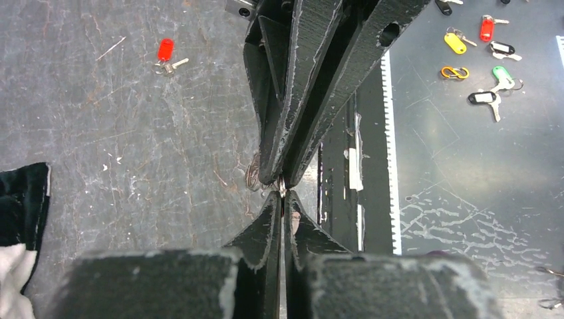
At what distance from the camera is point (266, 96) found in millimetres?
136

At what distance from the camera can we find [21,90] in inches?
19.67

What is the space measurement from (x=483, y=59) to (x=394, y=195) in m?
0.33

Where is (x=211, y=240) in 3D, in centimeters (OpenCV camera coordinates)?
(-11.5, 12.3, 44.0)

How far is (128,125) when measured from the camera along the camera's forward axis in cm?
48.7

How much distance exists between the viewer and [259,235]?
0.09 meters

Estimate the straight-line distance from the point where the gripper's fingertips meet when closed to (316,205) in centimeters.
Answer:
31.9

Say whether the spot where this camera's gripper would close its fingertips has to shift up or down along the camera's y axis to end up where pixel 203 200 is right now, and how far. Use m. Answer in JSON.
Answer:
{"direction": "down", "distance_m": 0.045}

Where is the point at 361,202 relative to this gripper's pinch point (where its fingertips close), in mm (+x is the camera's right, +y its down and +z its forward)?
(122, 49, 311)

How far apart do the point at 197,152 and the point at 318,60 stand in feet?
1.31

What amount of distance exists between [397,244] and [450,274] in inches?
17.89

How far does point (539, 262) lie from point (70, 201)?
739 millimetres

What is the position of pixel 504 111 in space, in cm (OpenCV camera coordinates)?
(39.4, -8.9, 51.5)

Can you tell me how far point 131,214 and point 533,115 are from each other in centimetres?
71.2

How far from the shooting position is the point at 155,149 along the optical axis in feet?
1.56

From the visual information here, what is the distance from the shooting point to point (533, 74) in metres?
0.54

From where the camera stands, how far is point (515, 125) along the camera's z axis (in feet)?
1.66

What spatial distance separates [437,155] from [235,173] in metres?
0.34

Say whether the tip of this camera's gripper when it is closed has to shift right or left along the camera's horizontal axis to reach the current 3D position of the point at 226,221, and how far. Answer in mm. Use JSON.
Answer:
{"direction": "left", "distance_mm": 92}

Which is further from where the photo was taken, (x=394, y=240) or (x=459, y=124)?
(x=459, y=124)

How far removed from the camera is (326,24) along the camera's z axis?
0.355 feet

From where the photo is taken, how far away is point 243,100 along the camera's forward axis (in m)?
0.51

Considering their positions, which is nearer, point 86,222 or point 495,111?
point 86,222

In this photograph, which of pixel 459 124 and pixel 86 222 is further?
pixel 459 124

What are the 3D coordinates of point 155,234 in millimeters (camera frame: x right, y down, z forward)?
(-202, 115, 440)
